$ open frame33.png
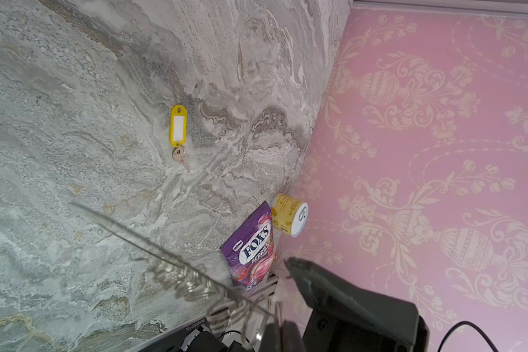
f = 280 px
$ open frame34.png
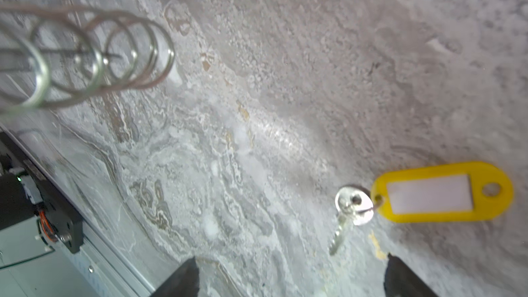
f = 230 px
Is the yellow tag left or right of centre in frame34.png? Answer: right
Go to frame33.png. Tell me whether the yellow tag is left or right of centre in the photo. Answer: left
